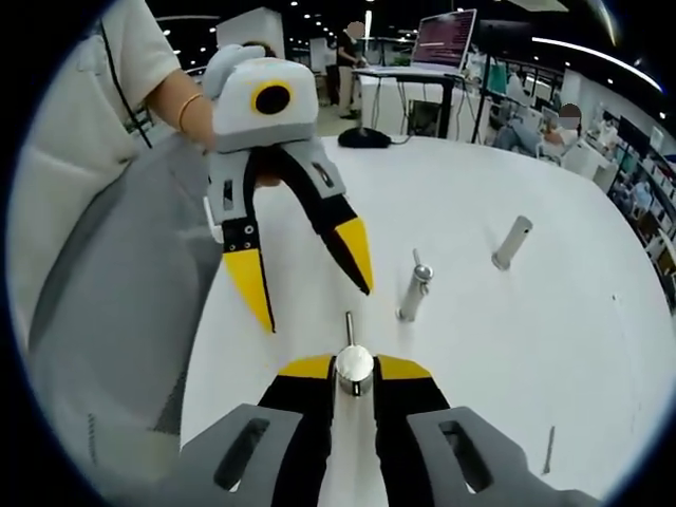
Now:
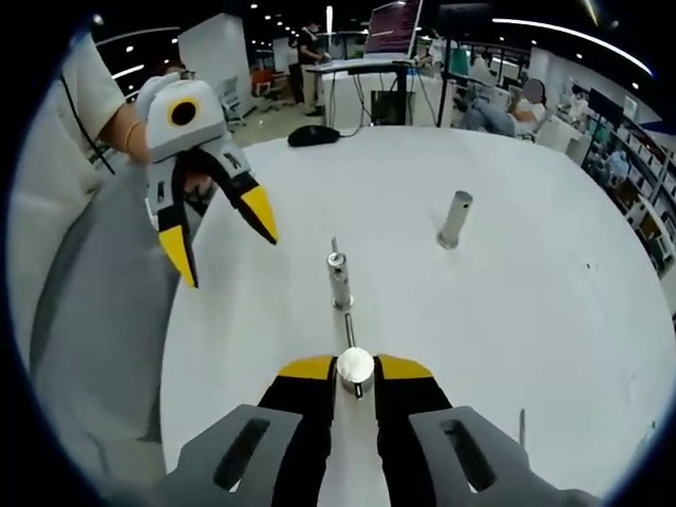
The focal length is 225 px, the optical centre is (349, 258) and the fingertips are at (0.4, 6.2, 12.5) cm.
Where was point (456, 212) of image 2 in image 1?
[516, 236]
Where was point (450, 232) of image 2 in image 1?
[505, 254]
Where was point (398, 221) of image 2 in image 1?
[457, 237]
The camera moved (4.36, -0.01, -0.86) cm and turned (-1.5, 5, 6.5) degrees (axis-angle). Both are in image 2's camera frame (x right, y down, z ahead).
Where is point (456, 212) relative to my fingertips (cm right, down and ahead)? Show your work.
Same point in image 1: (516, 236)
Lens distortion: too large to triangulate
Depth ≈ 19.8 cm
Right of the camera ≈ 10.5 cm
Down from the camera ≈ -4.5 cm
Offset = (right, down, depth) − fingertips = (10.5, -4.5, 19.8) − (0.4, 6.2, 12.5) = (10.1, -10.7, 7.3) cm
If I closed now, would that point be between the fingertips? no
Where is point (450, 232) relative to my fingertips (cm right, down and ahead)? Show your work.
Same point in image 1: (505, 254)
Lens distortion: too large to triangulate
Depth ≈ 22.0 cm
Right of the camera ≈ 10.7 cm
Down from the camera ≈ -2.7 cm
Offset = (right, down, depth) − fingertips = (10.7, -2.7, 22.0) − (0.4, 6.2, 12.5) = (10.3, -8.9, 9.5) cm
If I closed now, would that point be between the fingertips? no
